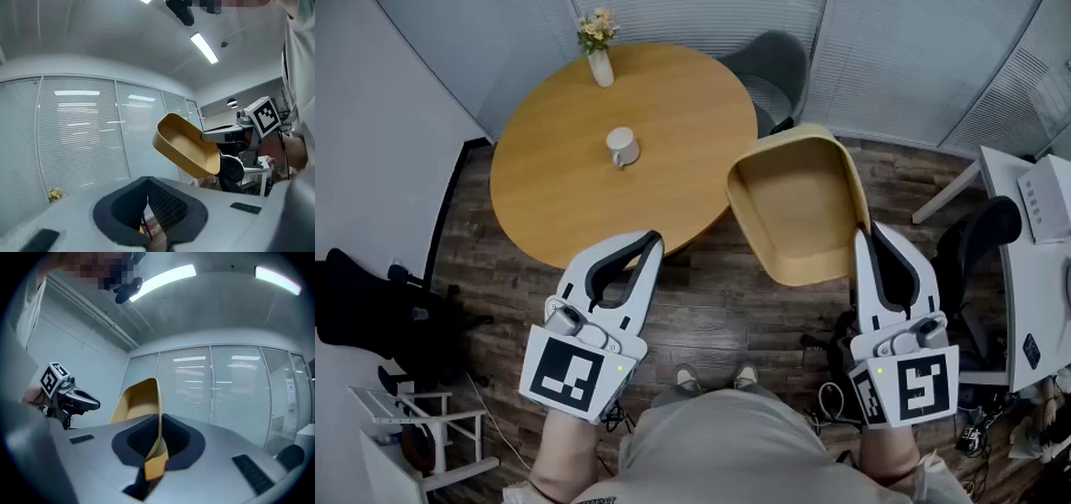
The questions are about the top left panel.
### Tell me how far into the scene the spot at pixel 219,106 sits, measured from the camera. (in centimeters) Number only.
342.6

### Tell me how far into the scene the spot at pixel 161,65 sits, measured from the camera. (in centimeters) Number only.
237.0

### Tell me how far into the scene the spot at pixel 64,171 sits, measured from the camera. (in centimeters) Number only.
65.3

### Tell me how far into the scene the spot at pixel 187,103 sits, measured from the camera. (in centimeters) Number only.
286.5

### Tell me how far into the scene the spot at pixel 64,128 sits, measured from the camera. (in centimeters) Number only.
75.6

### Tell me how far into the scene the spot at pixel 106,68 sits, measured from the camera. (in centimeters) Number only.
125.6

